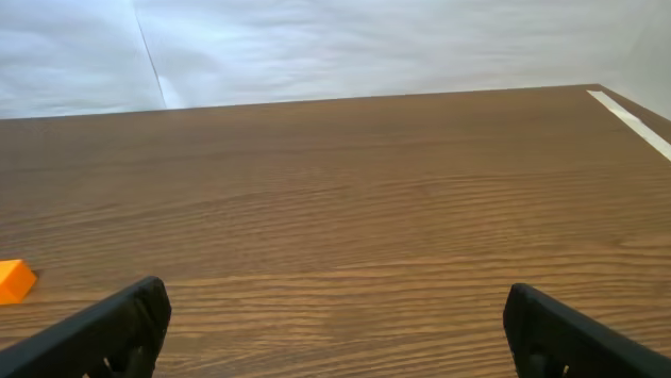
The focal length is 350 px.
The z-distance from the camera to the surface at (50, 177) is 0.45 m.
The z-distance from the camera to the white backdrop located at (369, 44) is 0.58 m.
Of the surface at (104, 124) and the surface at (624, 89), the one in front from the camera's view is the surface at (104, 124).
Depth comparison of the surface at (39, 345) and the surface at (369, 145): the farther is the surface at (369, 145).
